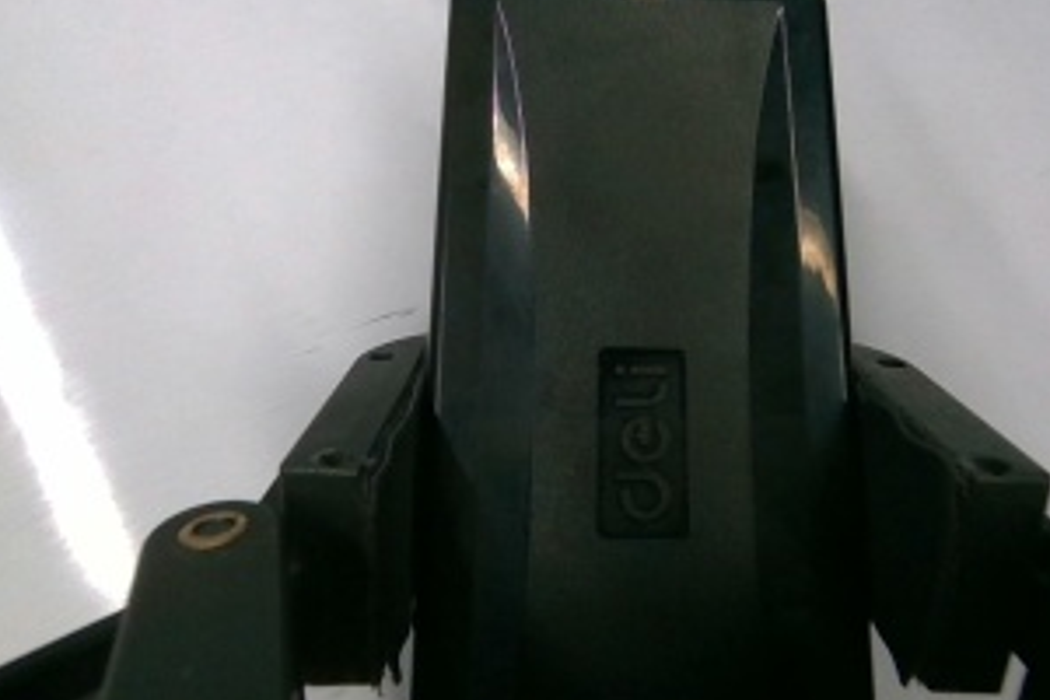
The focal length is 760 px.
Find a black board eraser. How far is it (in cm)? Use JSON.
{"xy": [631, 351], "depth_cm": 7.6}
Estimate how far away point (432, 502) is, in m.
0.07
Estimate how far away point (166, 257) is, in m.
0.12
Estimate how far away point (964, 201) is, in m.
0.14
